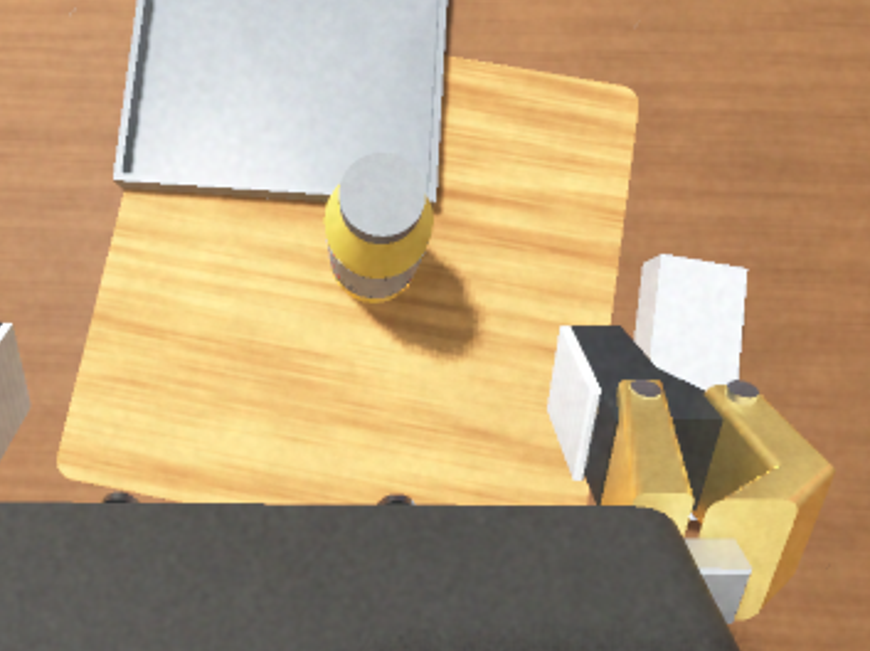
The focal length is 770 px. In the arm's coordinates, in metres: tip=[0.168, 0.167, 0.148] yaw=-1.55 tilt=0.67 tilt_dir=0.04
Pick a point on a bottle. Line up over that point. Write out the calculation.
Bottle: pixel (380, 218)
Going straight down, the gripper lands at: (327, 393)
Offset right in the image ~ 0.022 m
Offset up in the image ~ 0.057 m
Image right, in the arm's axes = (cos(yaw), sin(yaw)) = (cos(-1.55), sin(-1.55)) = (0.021, -1.000)
Image up, in the arm's axes = (-sin(yaw), cos(yaw)) = (1.000, 0.021)
Move = offset right * image right + offset up * image up = 0.022 * (0.021, -1.000) + 0.057 * (1.000, 0.021) = (0.057, -0.021) m
New position = tip + move = (0.168, 0.167) + (0.057, -0.021) = (0.225, 0.146) m
Length of the move = sqrt(0.057**2 + (-0.021)**2) = 0.061 m
Lined up to begin with (within 0.02 m)? 0.061 >= 0.02, so no
